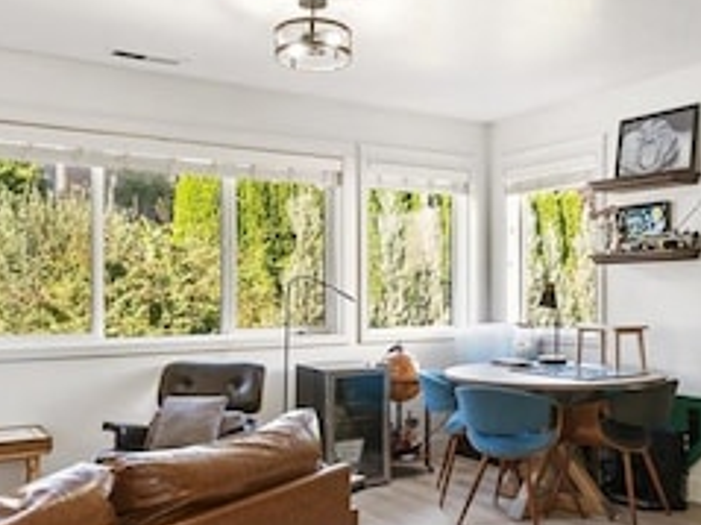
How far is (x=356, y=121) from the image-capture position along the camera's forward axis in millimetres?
5865

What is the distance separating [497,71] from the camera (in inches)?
195

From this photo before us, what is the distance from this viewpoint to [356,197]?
5820 millimetres

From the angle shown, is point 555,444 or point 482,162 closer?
point 555,444

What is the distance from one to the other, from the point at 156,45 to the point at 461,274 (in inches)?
121

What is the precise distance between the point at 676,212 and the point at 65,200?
3.73 m

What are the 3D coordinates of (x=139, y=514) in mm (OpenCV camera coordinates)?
(-556, 680, 2150)

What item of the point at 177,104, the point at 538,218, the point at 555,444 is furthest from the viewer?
the point at 538,218

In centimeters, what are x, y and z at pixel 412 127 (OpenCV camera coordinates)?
(50, -102, 613)

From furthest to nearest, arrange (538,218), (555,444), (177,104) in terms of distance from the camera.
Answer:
1. (538,218)
2. (177,104)
3. (555,444)

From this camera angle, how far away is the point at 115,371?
4.96m

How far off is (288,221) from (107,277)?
1305 millimetres

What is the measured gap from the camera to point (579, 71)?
4.93 m

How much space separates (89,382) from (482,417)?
2.38 metres

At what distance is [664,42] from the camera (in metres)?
4.32

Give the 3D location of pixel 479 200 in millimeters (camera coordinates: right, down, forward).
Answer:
(1081, -493, 6482)

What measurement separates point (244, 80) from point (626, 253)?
106 inches

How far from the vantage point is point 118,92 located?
16.5ft

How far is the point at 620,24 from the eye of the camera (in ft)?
13.2

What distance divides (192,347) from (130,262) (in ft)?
2.17

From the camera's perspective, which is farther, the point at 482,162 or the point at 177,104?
the point at 482,162

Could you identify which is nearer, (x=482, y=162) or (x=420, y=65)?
(x=420, y=65)

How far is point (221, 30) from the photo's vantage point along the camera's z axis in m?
4.21
